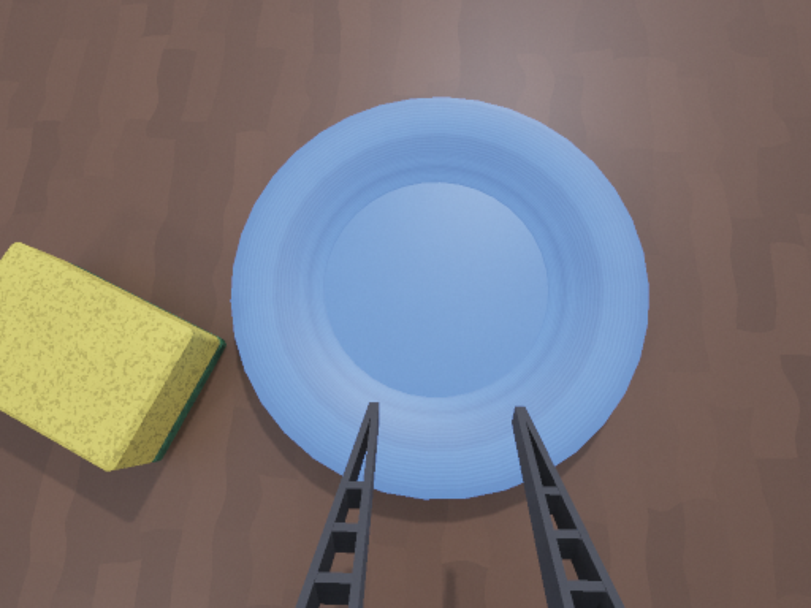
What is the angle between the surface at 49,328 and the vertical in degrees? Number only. 90
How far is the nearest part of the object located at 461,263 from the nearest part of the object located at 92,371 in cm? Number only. 1.0
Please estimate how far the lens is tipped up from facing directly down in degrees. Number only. 14
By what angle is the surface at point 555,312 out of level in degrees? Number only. 23
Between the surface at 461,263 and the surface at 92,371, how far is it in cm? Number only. 16.1
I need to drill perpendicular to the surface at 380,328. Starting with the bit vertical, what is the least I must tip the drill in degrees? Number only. 0
